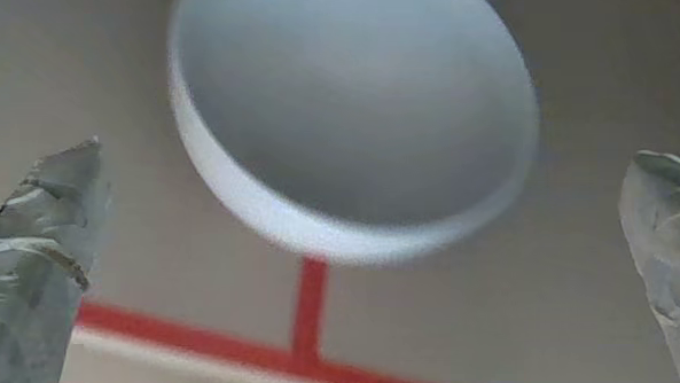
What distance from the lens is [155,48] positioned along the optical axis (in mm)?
272

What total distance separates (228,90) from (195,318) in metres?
0.075

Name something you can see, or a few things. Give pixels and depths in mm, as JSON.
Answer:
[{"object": "bowl", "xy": [353, 85], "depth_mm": 273}]

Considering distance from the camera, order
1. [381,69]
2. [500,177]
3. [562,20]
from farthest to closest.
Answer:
[562,20] → [381,69] → [500,177]

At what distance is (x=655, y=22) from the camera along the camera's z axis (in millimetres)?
379

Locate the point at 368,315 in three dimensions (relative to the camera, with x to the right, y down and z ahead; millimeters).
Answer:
(9, 43, 254)

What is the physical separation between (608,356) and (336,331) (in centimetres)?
10.7

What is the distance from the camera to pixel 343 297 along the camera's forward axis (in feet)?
0.833

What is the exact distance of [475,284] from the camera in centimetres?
27.5

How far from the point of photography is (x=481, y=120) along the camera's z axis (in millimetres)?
250

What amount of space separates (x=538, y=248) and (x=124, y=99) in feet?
0.539

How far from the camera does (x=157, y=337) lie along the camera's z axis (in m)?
0.225

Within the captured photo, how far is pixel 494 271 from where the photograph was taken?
0.281 meters

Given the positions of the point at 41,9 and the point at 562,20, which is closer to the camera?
the point at 41,9

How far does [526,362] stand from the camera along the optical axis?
0.877 feet

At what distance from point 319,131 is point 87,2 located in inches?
3.84

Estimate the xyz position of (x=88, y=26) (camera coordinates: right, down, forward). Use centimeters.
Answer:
(-9.0, -5.9, 26.6)

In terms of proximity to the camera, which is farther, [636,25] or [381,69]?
[636,25]
